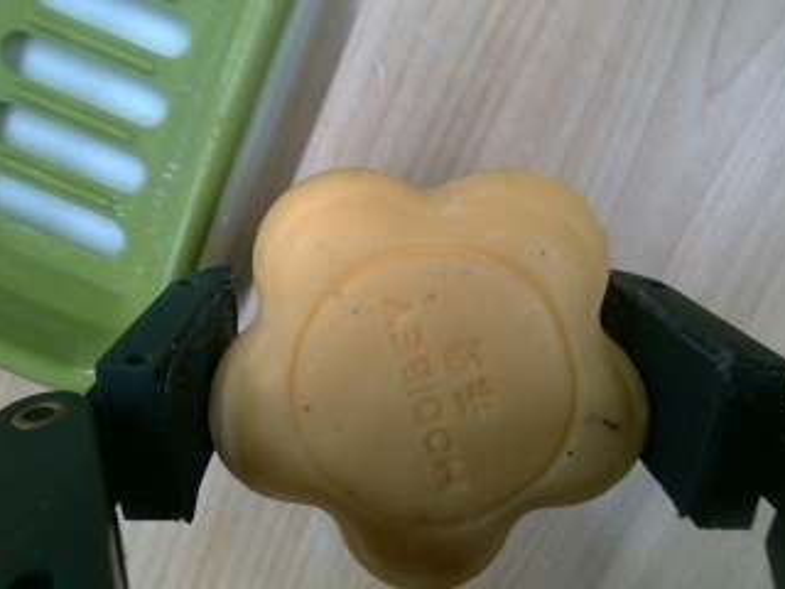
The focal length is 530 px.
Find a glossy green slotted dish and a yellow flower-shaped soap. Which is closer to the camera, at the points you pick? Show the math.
Glossy green slotted dish: pixel (23, 300), depth: about 12.9 cm
Yellow flower-shaped soap: pixel (428, 403), depth: about 6.4 cm
Compare the depths: 6.4 < 12.9
Answer: yellow flower-shaped soap
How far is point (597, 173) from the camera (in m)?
0.138
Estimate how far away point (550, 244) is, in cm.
6.6
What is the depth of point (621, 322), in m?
0.082
